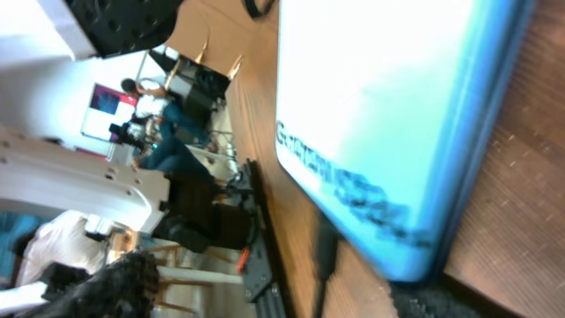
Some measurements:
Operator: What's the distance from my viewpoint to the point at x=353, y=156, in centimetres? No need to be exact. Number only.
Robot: 6
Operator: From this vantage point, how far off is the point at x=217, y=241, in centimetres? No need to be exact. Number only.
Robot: 39
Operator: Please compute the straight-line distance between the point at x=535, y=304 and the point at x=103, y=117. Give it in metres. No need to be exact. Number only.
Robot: 3.94
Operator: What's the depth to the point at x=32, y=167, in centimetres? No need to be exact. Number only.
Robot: 27
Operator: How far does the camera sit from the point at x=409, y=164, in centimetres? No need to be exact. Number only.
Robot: 5
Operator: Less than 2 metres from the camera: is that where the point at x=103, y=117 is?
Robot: No.
